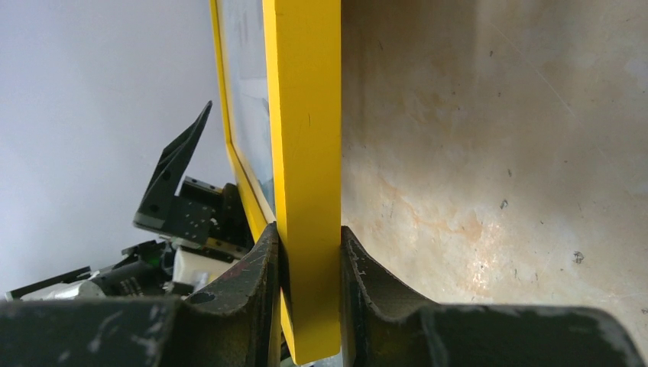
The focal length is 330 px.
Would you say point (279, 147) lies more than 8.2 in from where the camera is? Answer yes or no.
no
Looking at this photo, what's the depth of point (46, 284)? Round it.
23 in
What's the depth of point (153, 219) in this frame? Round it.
11 in
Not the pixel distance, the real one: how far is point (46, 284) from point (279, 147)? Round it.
27 in
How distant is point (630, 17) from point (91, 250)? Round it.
42 in
